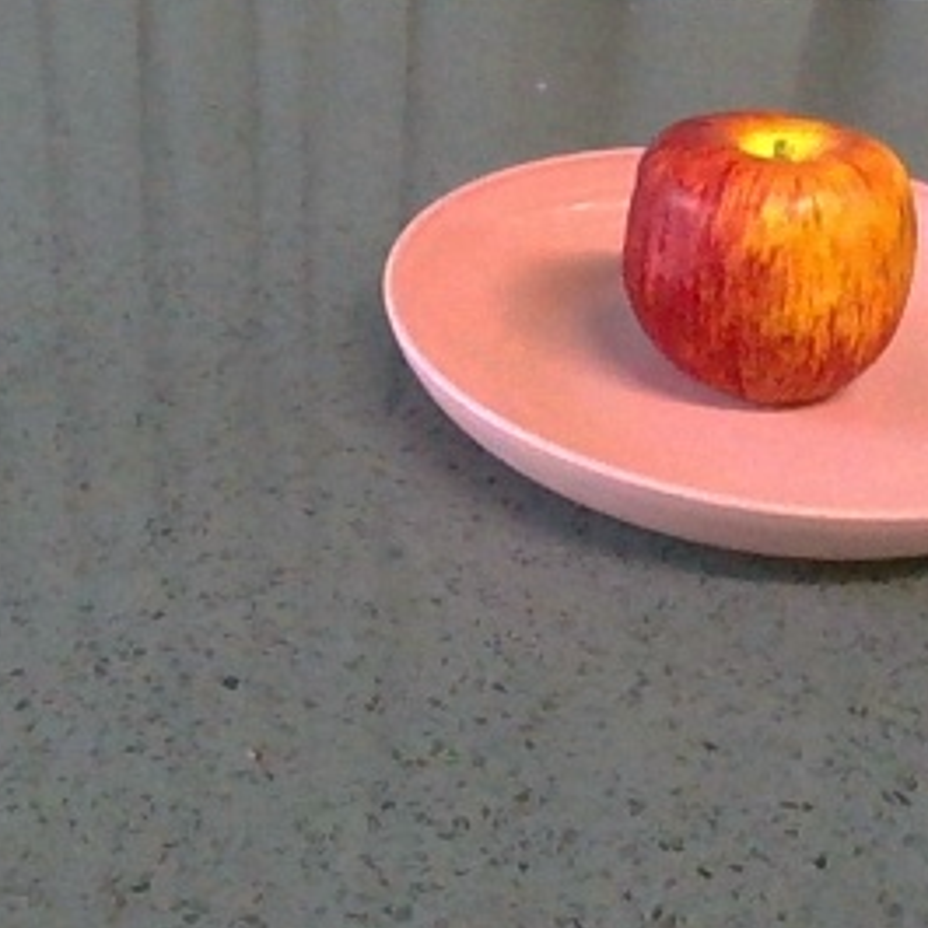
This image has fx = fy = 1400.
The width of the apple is 0.068 meters.
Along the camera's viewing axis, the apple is 0.317 meters out.
